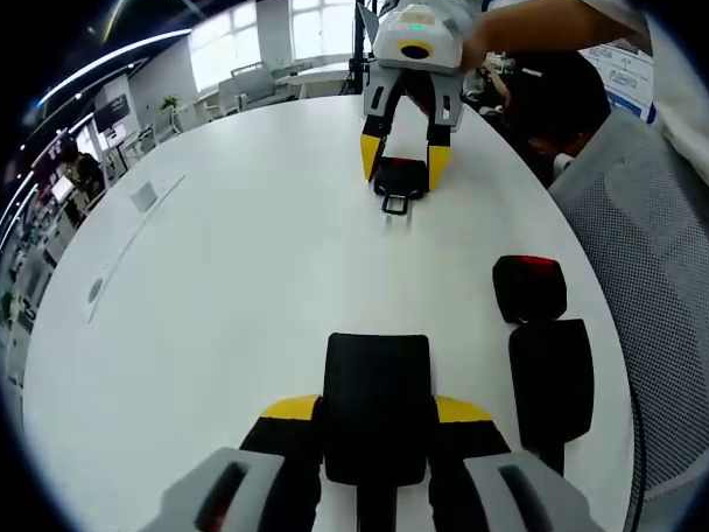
What's the difference between how far the surface at (260, 301) is and how far the surface at (280, 435) is from the camera (inches)? Just the number.
=> 3.9
I need to know: is the surface at (247, 446) nearer the camera than the surface at (280, 212) is?
=> yes
Please compare the surface at (208, 187) and the surface at (512, 431) and say which is nearer to the camera.
=> surface at (512, 431)
How far away does the surface at (351, 415) sit from the point where this was shot (inches)? Just the number.
=> 3.5
Estimate, in the real 3D scene, the distance from the surface at (280, 212) to the surface at (351, 415). (Unit: inches) Just the number.
=> 7.7
